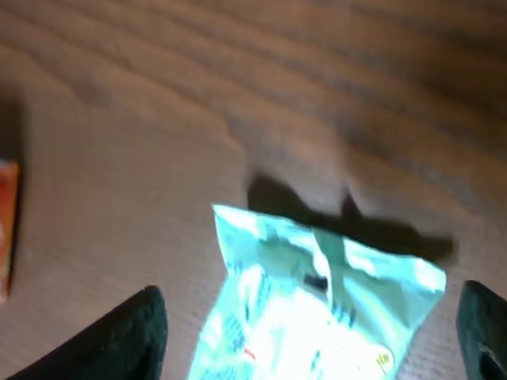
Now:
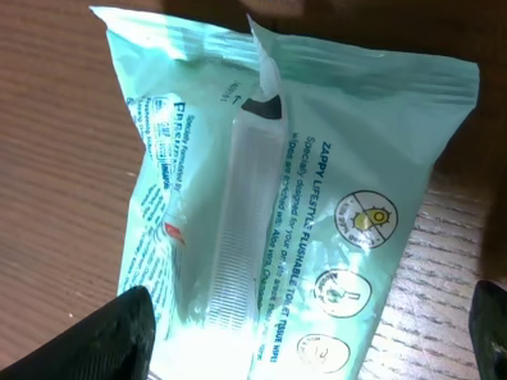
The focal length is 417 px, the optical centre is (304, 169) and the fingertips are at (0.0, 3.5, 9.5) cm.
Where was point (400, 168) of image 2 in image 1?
[396, 330]
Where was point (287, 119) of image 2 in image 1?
[331, 291]
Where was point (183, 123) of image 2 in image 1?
[265, 288]
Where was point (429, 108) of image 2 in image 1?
[416, 293]
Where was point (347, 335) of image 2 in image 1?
out of view
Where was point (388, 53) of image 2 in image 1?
[393, 255]
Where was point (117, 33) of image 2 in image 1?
[222, 219]
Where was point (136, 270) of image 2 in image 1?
[209, 370]
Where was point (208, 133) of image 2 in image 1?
[280, 295]
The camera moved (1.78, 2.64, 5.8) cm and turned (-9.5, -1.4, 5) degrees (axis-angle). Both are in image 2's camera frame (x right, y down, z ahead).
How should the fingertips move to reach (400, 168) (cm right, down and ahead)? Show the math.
In image 1: (396, 330)
Lens distortion: small
With the camera's turn undone = (396, 330) rotated by (9.5, 1.4, -5) degrees = (412, 247)
Disparity in y = 247 − 168 = 79 px
Pixels from centre = 247 − 169 = 78 px
Depth = (focal length × move down − pixels from centre × move ahead) ÷ disparity = (417 × 2.64 − 78 × 5.8) ÷ 79 = (1100.88 − 452.4) ÷ 79 = 648.48 ÷ 79 = 8.2 cm
Right of the camera = (x − centre x) × depth ÷ focal length = (400 − 304) × 8.2 ÷ 417 = 1.9 cm
Down from the camera = (y − centre y) × depth ÷ focal length = (168 − 169) × 8.2 ÷ 417 = 0.0 cm
From the fingertips = (right, down, depth) − fingertips = (1.9, 0.0, 8.2) − (0.0, 3.5, 9.5) = (1.9, -3.5, -1.3) cm
Would the fingertips close on that exact spot? no
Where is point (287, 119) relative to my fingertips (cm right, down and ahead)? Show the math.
In image 1: (331, 291)
Lens distortion: small
With the camera's turn undone = (331, 291) rotated by (9.5, 1.4, -5) degrees = (347, 216)
Disparity in y = 216 − 119 = 97 px
Pixels from centre = 216 − 169 = 47 px
Depth = (focal length × move down − pixels from centre × move ahead) ÷ disparity = (417 × 2.64 − 47 × 5.8) ÷ 97 = (1100.88 − 272.6) ÷ 97 = 828.28 ÷ 97 = 8.5 cm
Right of the camera = (x − centre x) × depth ÷ focal length = (287 − 304) × 8.5 ÷ 417 = -0.3 cm
Down from the camera = (y − centre y) × depth ÷ focal length = (119 − 169) × 8.5 ÷ 417 = -1.0 cm
From the fingertips = (right, down, depth) − fingertips = (-0.3, -1.0, 8.5) − (0.0, 3.5, 9.5) = (-0.3, -4.5, -1.0) cm
Would the fingertips close on that exact spot? no
